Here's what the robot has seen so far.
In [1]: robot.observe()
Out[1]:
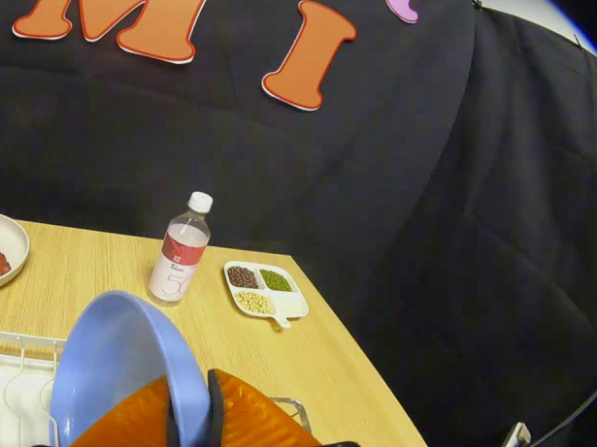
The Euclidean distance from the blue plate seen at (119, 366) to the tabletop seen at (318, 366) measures 329 mm.
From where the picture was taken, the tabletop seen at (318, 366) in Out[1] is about 432 mm away.
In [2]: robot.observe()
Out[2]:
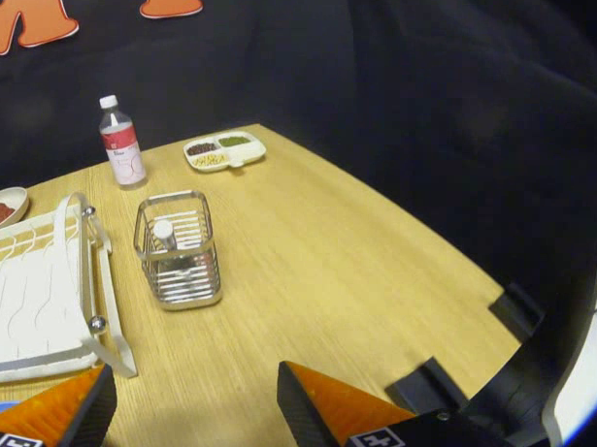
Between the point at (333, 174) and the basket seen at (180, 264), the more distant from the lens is the point at (333, 174).
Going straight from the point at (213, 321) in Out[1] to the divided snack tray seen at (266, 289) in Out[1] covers 133 mm.
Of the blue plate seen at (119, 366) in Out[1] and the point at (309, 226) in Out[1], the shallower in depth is the blue plate seen at (119, 366) in Out[1].
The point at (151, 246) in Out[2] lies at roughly 291 mm from the camera.
